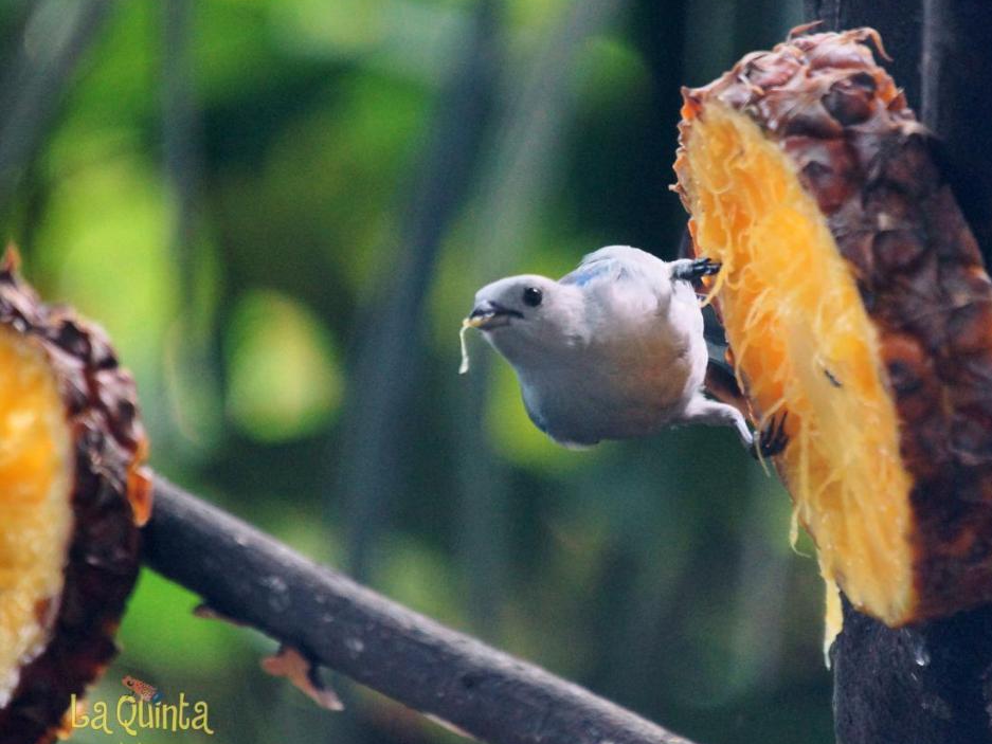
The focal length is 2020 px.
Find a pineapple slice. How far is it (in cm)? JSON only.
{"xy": [866, 329], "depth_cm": 48.6}
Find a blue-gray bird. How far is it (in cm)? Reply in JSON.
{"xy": [610, 347], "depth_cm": 61.8}
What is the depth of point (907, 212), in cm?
48.4
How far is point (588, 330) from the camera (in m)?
0.617
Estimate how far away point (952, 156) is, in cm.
48.4
